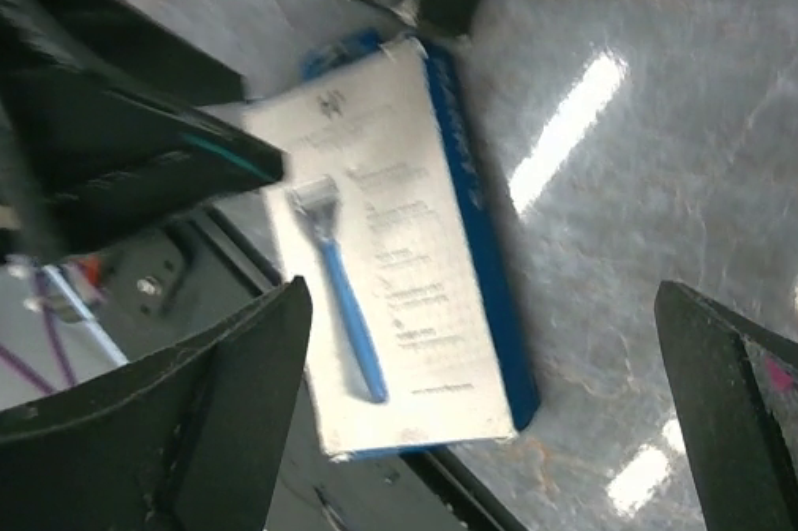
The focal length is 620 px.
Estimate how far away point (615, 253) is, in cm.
29.0
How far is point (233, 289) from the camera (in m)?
0.39
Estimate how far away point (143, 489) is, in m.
0.08
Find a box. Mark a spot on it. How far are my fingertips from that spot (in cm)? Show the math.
Where the fingertips would meet: pixel (482, 298), depth ≈ 14.9 cm
Box: pixel (372, 131), depth ≈ 30.0 cm
Ahead = object depth - fingertip depth = 30.0 - 14.9 = 15.1 cm
Right of the fingertips ≈ -5.5 cm
Down from the fingertips ≈ -6.0 cm
Straight-line distance = sqrt(ahead^2 + right^2 + down^2) = sqrt(15.1^2 + (-5.5)^2 + (-6.0)^2) = 17.2 cm
